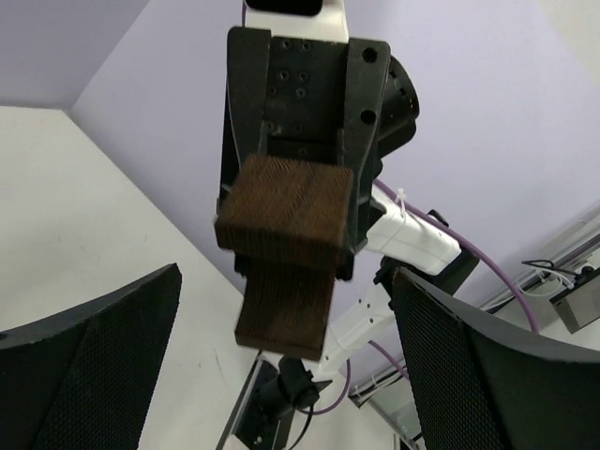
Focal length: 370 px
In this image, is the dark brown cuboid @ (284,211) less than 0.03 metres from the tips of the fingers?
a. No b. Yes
a. No
